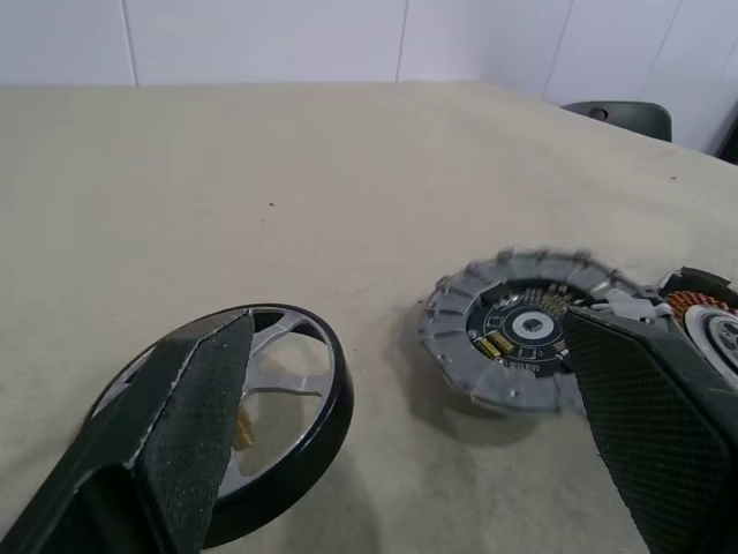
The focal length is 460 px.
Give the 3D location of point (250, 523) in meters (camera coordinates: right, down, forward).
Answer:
(-0.028, 0.057, 0.105)

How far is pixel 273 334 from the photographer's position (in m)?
0.144

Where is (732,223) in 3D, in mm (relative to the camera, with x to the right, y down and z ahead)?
(303, -47, 373)

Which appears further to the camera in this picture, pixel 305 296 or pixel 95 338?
pixel 305 296

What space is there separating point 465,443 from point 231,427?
0.319 feet

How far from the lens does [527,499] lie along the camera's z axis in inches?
5.71

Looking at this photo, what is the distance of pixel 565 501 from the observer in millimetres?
146

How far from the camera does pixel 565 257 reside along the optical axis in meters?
0.202

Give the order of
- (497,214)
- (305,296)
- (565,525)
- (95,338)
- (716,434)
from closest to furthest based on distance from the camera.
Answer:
(716,434)
(565,525)
(95,338)
(305,296)
(497,214)

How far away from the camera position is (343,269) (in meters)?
0.247

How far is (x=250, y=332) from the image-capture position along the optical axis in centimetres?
10.5

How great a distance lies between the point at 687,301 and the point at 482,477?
120mm

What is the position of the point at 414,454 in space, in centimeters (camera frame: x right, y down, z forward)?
(1.5, 6.0, 15.5)

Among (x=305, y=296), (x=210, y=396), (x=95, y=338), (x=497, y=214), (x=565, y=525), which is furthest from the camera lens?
(x=497, y=214)

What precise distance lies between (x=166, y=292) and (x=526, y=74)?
91.1cm

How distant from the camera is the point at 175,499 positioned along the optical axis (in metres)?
0.064

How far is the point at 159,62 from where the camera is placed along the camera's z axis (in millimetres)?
573

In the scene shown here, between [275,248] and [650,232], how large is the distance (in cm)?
27.4

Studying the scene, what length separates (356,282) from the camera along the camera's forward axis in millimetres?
238

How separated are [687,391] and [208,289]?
0.201m

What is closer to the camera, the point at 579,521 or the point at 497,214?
the point at 579,521

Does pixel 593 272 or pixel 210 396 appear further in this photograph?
pixel 593 272
